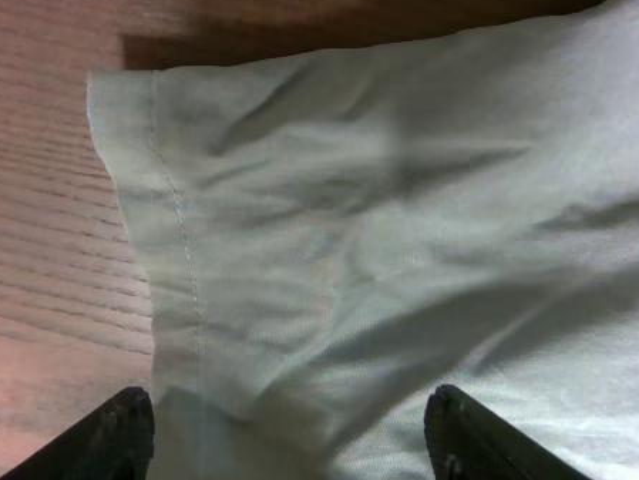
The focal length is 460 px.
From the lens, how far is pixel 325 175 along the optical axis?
0.15 meters

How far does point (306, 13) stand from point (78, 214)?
0.10 m

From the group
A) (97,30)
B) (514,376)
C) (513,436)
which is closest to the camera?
(513,436)

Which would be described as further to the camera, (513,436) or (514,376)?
(514,376)

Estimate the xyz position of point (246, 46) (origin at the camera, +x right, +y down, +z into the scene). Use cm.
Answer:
(-2.1, -5.6, 13.3)

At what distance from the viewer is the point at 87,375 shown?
173 millimetres

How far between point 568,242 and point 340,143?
0.09 m

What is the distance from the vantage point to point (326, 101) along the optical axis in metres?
0.14

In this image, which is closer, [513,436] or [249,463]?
[513,436]

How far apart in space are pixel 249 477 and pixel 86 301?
102mm

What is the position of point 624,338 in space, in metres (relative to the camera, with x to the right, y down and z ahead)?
(0.113, 0.037, 0.177)

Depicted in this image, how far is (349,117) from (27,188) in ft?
0.35

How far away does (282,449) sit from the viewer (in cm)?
19.1

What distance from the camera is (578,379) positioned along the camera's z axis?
0.18 meters

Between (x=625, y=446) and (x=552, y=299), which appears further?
(x=625, y=446)

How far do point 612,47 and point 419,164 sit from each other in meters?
0.06

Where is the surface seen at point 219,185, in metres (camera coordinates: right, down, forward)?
(-0.032, -0.017, 0.147)

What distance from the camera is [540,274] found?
16.8cm

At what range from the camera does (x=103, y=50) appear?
0.428 ft

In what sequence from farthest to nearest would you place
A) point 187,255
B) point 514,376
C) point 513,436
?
point 514,376 > point 187,255 > point 513,436

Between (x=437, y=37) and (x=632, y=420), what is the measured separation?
173mm

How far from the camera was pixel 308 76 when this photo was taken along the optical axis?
13.6cm

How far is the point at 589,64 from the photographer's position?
5.42 inches
